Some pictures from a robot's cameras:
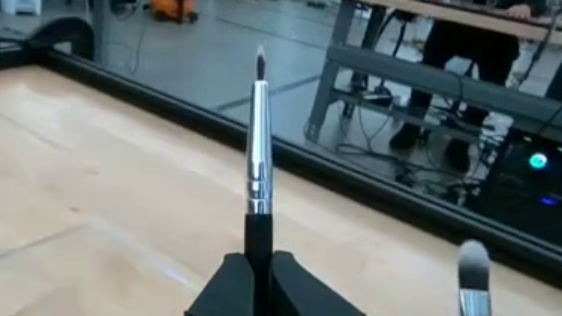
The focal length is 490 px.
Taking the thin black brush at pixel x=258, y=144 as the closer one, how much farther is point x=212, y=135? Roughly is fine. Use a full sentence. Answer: The camera's distance to point x=212, y=135 is greater than its distance to the thin black brush at pixel x=258, y=144 by 32 centimeters.
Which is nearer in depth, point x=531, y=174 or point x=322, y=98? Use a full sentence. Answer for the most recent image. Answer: Checking point x=531, y=174 against point x=322, y=98, the one with less depth is point x=531, y=174.
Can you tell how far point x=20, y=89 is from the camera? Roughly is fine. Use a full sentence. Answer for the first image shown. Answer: Point x=20, y=89 sits 45 centimeters from the camera.
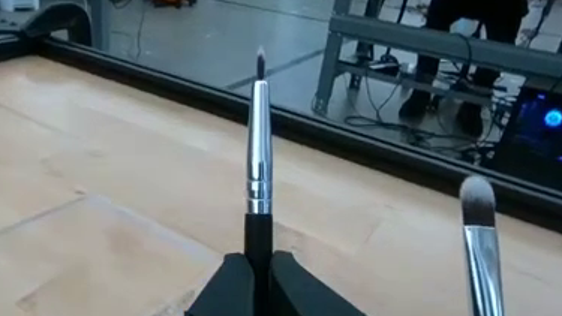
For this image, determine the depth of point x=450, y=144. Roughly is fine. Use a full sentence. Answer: The camera sees point x=450, y=144 at a depth of 263 centimeters.
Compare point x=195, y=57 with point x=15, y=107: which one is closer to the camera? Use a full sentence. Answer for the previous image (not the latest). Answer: Out of point x=195, y=57 and point x=15, y=107, closest to the camera is point x=15, y=107.
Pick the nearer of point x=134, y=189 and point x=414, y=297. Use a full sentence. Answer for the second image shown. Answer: Looking at point x=134, y=189 and point x=414, y=297, the camera sits closer to point x=414, y=297.
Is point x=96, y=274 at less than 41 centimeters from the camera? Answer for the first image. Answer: yes
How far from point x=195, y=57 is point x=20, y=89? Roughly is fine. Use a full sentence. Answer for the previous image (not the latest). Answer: As the crow flies, point x=20, y=89 to point x=195, y=57 is 357 centimeters.
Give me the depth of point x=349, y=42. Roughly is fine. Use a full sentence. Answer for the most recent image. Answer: The distance between the camera and point x=349, y=42 comes out to 295 centimeters.
